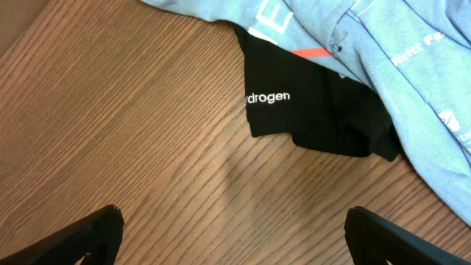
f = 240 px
How much jaw opening does the black garment near (333, 114) require?
Answer:
~0.069 m.
Give an estimate of the overall length of the black garment near (333, 114).
Answer:
~0.147 m.
Estimate depth: the black garment near (333, 114).
Answer:
~0.210 m.
